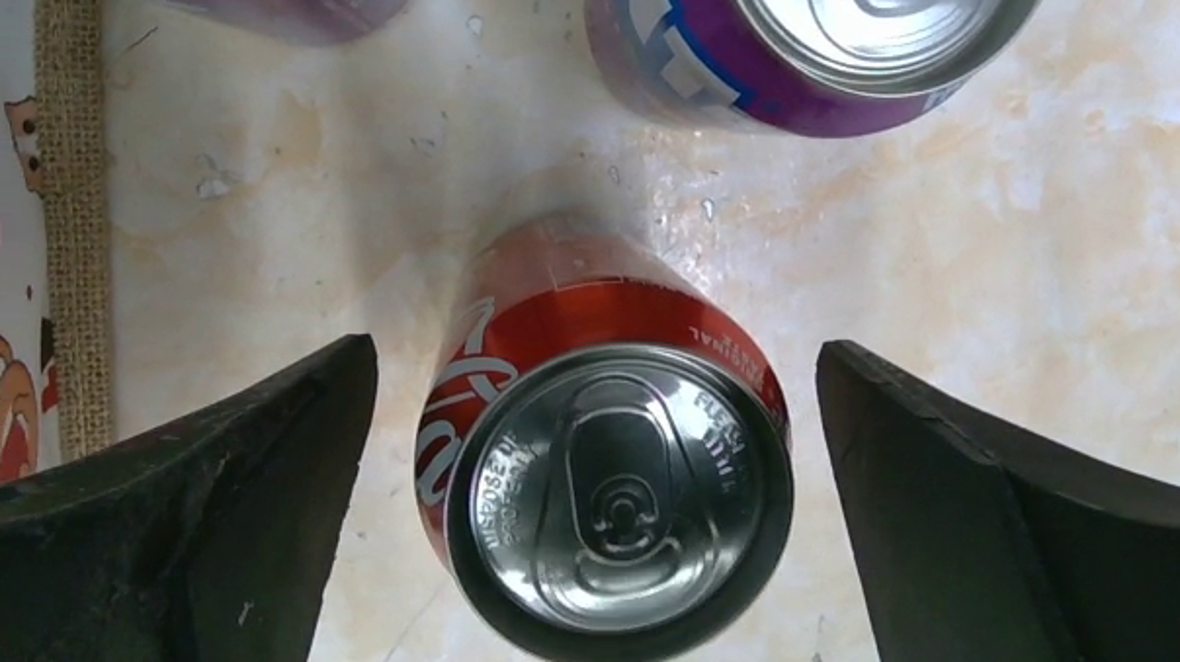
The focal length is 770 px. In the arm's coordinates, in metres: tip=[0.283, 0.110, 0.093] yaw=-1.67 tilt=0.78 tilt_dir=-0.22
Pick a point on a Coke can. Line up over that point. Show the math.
Coke can: pixel (604, 477)
Where the gripper would land: (599, 358)
Offset right in the image ≈ -0.003 m
Offset up in the image ≈ -0.009 m
Image right, in the arm's axes = (cos(yaw), sin(yaw)) = (cos(-1.67), sin(-1.67)) = (-0.099, -0.995)
Image up, in the arm's axes = (-sin(yaw), cos(yaw)) = (0.995, -0.099)
Move = offset right × image right + offset up × image up = -0.003 × (-0.099, -0.995) + (-0.009) × (0.995, -0.099) = (-0.009, 0.004) m
Target = tip + move = (0.283, 0.110) + (-0.009, 0.004) = (0.274, 0.114) m
Length of the move = √((-0.009)² + 0.004²) = 0.010 m
Lined up already (within 0.02 m)? 0.010 < 0.02, so yes
